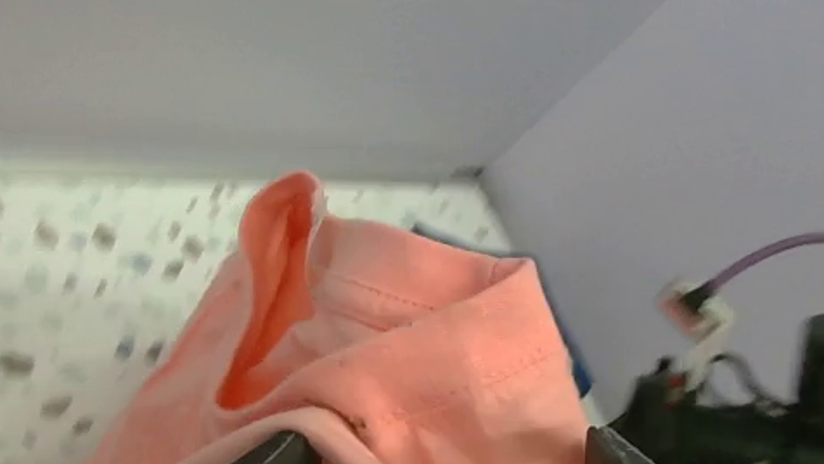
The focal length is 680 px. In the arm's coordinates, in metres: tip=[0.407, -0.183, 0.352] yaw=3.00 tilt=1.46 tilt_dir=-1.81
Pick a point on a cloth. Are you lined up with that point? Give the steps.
Cloth: at (423, 373)
Spot straight below the gripper: (448, 437)
Gap right in the picture: about -0.010 m
Gap up in the picture: about 0.012 m
Picture right, in the arm's axes = (cos(yaw), sin(yaw)) = (cos(3.00), sin(3.00)) = (-0.990, 0.141)
Picture up, in the arm's axes = (-sin(yaw), cos(yaw)) = (-0.141, -0.990)
Move = gap right * picture right + gap up * picture up = -0.010 * (-0.990, 0.141) + 0.012 * (-0.141, -0.990) = (0.008, -0.013) m
New position = tip + move = (0.407, -0.183) + (0.008, -0.013) = (0.415, -0.196) m
Length of the move = sqrt(0.008^2 + (-0.013)^2) = 0.015 m
Lined up (within 0.02 m)? 0.015 < 0.02, so yes
